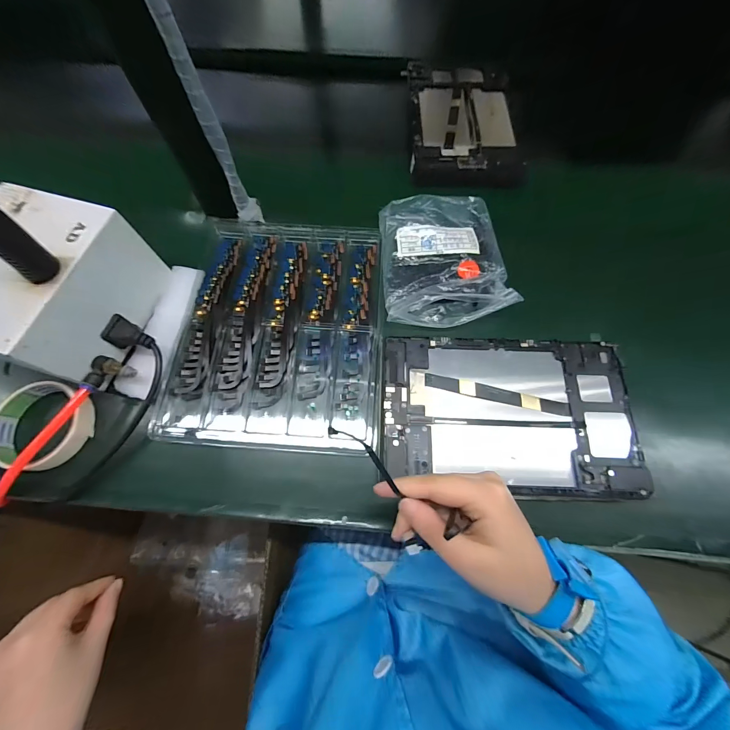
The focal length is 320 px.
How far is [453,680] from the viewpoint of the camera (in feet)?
0.84

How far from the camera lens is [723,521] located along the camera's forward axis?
298 mm

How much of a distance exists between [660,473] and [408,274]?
0.33 metres

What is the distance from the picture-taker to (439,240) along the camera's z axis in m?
0.38

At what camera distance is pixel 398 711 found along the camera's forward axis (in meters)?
0.23

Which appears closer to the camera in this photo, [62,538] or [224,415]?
[224,415]

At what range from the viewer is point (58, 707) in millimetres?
215

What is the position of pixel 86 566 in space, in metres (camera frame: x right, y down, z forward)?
(-0.524, 0.379, 0.611)

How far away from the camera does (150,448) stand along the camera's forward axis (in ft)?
1.06

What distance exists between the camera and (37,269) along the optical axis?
10.34 inches

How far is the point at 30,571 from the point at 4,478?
0.38 metres

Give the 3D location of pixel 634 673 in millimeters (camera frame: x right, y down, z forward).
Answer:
(171, 196, 207)

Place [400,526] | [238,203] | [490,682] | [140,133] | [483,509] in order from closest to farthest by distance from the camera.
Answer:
1. [483,509]
2. [400,526]
3. [490,682]
4. [238,203]
5. [140,133]

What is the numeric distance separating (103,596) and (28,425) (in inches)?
8.06

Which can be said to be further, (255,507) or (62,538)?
(62,538)

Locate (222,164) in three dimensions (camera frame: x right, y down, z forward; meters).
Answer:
(-0.151, -0.213, 0.345)

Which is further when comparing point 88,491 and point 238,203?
point 238,203

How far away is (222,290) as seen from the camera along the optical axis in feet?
1.22

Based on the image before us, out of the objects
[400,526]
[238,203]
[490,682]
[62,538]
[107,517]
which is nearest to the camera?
[400,526]

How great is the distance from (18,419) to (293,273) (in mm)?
323

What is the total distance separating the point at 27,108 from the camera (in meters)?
0.91

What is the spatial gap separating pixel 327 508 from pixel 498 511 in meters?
0.17

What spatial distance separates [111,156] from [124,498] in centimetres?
132.3
